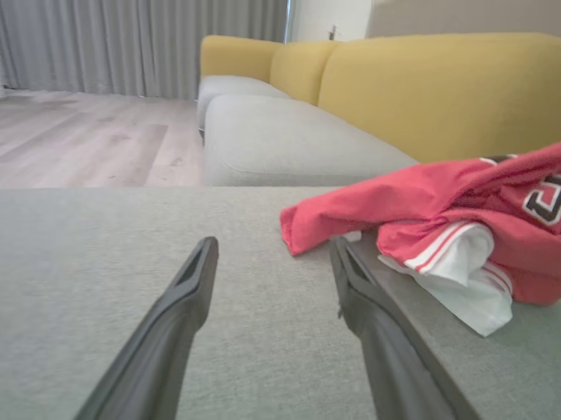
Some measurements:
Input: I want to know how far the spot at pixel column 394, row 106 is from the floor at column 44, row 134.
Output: 6.4 feet
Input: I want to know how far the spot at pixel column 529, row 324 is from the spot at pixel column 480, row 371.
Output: 0.3 feet
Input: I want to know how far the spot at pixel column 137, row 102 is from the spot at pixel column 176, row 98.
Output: 1.9 feet
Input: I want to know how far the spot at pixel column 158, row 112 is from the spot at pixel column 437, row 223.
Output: 9.2 feet
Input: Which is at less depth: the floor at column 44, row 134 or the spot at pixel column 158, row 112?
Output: the floor at column 44, row 134
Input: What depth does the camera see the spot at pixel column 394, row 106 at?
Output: 3.2 feet
